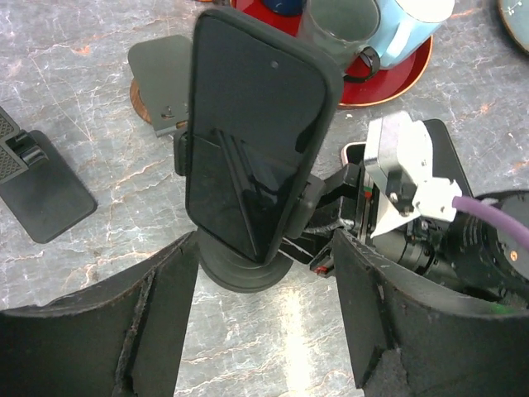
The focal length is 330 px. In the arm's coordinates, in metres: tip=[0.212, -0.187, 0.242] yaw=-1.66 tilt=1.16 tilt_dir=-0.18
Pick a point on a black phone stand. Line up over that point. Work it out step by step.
Black phone stand: at (41, 190)
Going straight down, the gripper lands at: (241, 259)
Offset right in the image ≈ -0.201 m
Offset up in the image ≈ 0.080 m
Image right, in the arm's axes = (cos(yaw), sin(yaw)) = (cos(-1.66), sin(-1.66)) = (-0.089, -0.996)
Image up, in the arm's axes = (-sin(yaw), cos(yaw)) = (0.996, -0.089)
Move = offset right * image right + offset up * image up = -0.201 * (-0.089, -0.996) + 0.080 * (0.996, -0.089) = (0.098, 0.193) m
Goal = tip + move = (0.212, -0.187) + (0.098, 0.193) = (0.310, 0.006) m
Length of the move = sqrt(0.098^2 + 0.193^2) = 0.216 m
Lined up to begin with (within 0.02 m)? 0.216 >= 0.02, so no
